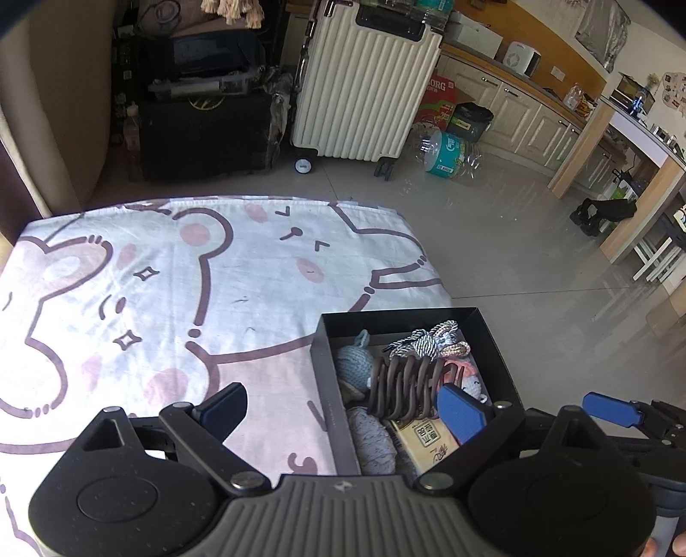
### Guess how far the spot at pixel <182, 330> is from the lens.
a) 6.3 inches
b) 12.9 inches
b

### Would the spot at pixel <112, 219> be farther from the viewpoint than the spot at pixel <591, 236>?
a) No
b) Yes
a

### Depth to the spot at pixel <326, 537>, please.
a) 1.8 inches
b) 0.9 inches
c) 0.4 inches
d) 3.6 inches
a

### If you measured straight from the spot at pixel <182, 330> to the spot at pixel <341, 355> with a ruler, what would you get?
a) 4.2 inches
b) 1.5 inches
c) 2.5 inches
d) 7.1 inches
d

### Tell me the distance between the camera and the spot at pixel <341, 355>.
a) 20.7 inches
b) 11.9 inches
b

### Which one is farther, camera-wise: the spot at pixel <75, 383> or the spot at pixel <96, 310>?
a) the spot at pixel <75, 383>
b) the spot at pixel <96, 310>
b

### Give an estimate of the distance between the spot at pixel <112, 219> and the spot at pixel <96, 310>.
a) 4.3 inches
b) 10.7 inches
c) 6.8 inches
c

